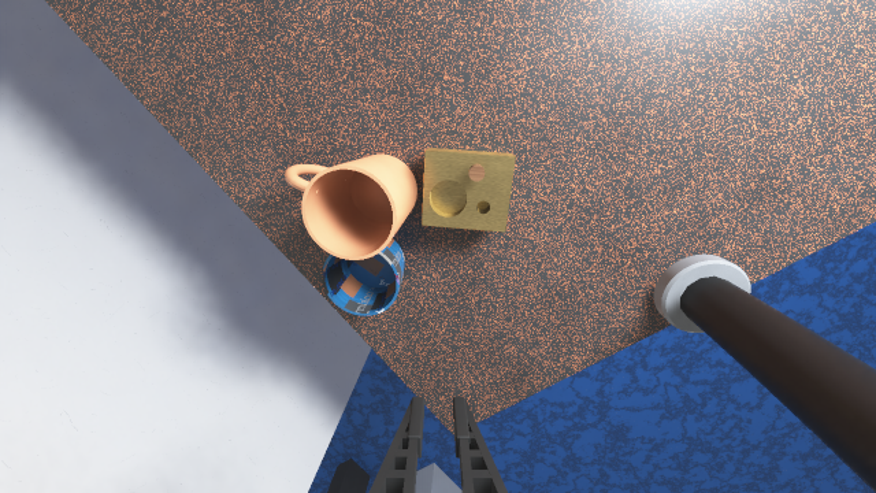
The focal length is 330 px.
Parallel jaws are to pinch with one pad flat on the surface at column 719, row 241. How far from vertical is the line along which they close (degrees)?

0°

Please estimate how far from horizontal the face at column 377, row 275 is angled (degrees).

0°

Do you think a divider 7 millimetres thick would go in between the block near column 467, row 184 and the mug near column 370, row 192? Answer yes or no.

yes

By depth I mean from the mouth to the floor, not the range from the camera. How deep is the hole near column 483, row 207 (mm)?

20 millimetres

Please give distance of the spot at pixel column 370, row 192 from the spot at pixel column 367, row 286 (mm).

116 millimetres

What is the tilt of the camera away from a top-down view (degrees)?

20°

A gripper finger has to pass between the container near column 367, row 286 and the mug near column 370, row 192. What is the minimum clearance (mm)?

6 millimetres

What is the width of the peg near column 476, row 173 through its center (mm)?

15 millimetres

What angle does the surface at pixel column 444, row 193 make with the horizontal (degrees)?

0°

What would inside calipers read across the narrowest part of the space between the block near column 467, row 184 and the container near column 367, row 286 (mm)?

44 millimetres

